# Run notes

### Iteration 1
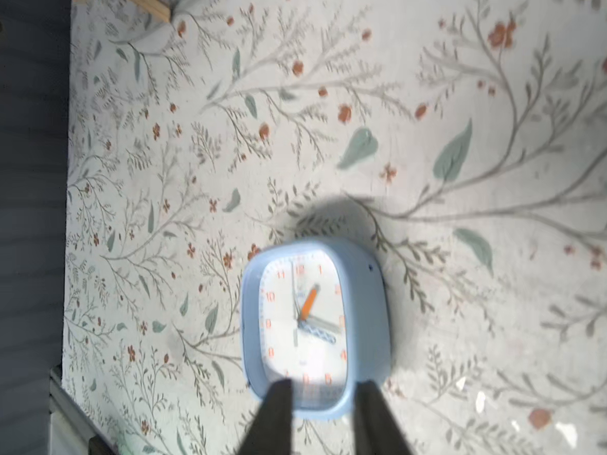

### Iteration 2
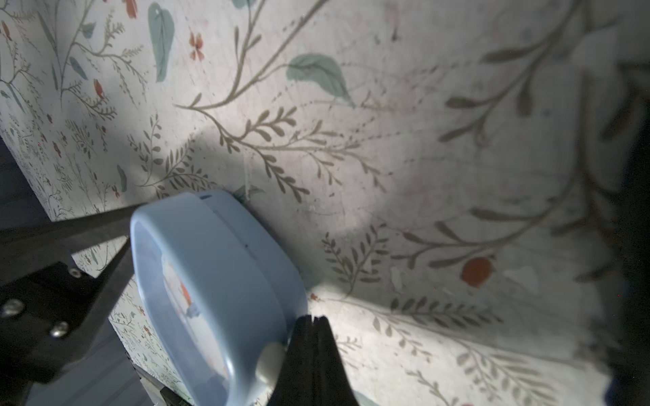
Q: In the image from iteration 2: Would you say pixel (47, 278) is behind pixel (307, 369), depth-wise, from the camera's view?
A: yes
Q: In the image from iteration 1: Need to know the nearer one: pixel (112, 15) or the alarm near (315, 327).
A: The alarm near (315, 327) is closer to the camera.
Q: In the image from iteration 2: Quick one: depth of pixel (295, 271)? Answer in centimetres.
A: 10.4 cm.
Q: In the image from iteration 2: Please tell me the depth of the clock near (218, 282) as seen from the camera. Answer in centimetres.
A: 8.5 cm.
